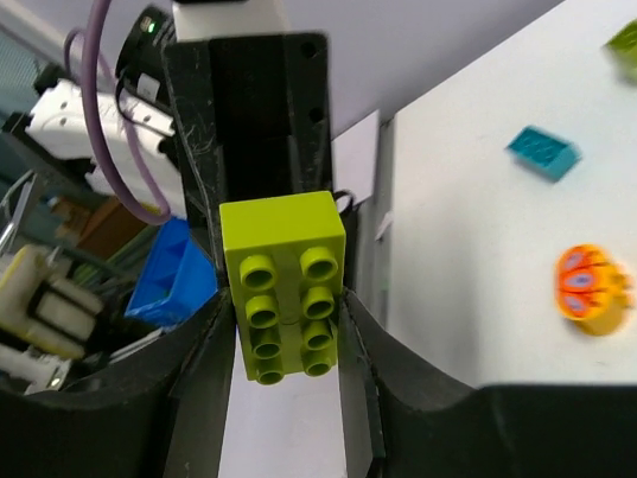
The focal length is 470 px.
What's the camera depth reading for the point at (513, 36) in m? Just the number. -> 0.611
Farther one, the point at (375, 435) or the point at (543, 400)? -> point at (375, 435)
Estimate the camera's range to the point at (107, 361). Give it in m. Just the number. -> 1.066
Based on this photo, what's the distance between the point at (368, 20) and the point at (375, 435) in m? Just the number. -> 0.688
